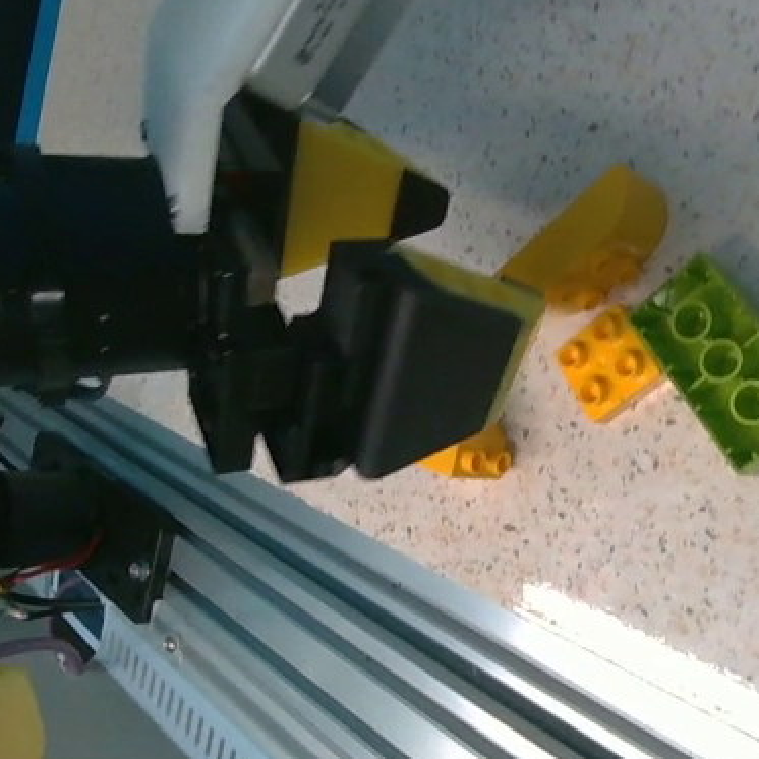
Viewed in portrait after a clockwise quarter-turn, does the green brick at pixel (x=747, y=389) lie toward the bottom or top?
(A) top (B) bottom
B

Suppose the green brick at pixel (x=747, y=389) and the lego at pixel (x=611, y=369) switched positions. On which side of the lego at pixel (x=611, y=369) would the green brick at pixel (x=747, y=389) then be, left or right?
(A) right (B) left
B

